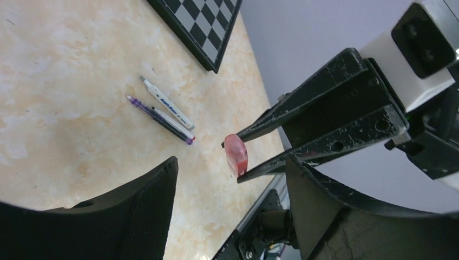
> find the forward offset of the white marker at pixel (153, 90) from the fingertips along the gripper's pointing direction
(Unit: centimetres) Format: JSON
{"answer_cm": 17.2}
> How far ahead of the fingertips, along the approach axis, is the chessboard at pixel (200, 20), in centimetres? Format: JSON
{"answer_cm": 35.4}
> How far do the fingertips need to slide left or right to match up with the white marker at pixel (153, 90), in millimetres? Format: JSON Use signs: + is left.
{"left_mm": 112}
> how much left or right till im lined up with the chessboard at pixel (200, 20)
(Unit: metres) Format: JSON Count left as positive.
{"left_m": 0.063}
